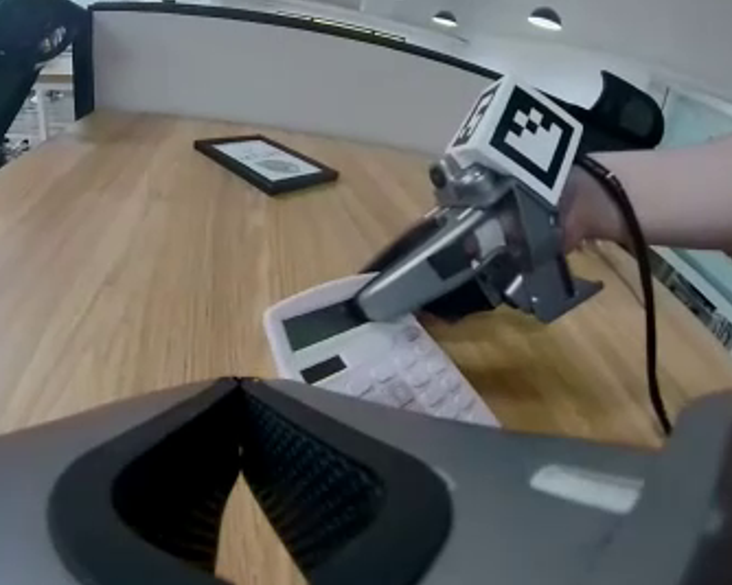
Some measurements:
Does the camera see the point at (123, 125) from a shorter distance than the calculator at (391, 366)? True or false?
False
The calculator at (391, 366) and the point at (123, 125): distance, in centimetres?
66.0 cm
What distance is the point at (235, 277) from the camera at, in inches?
10.9 in
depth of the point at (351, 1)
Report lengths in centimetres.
513.9 cm
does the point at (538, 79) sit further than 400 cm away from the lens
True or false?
True
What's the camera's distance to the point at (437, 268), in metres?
0.222 m
